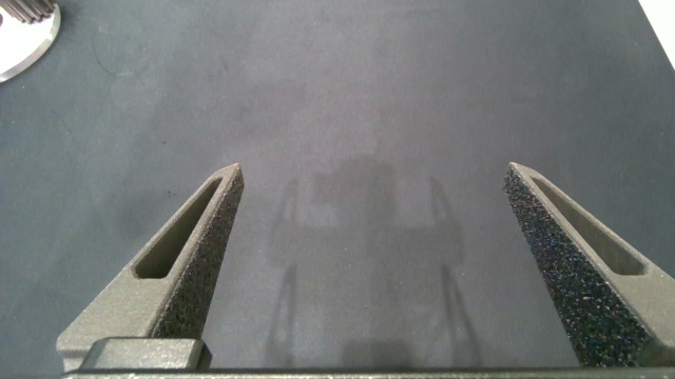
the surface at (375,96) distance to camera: 283 mm.
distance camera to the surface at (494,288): 222 mm.
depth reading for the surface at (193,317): 83 mm.
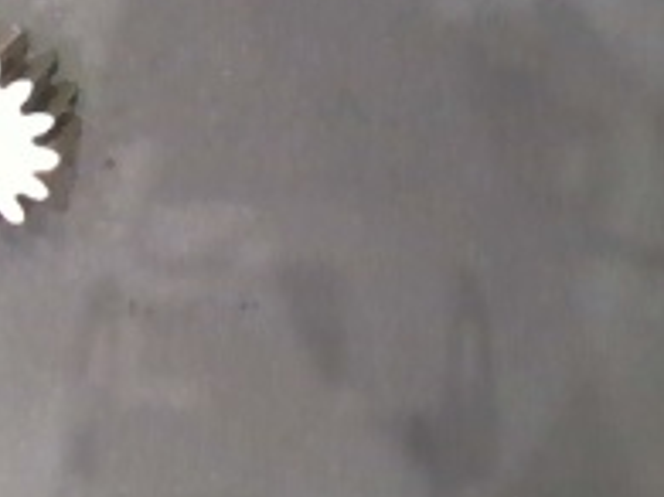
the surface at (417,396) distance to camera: 341 mm.
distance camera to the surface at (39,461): 349 mm.
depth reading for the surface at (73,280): 324 mm.
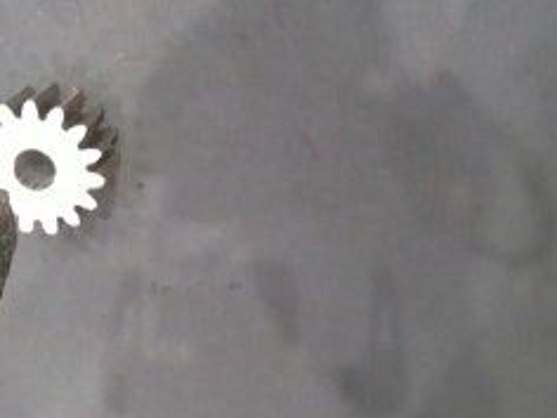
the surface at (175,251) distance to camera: 318 mm.
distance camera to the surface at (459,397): 343 mm.
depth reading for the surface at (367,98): 295 mm.
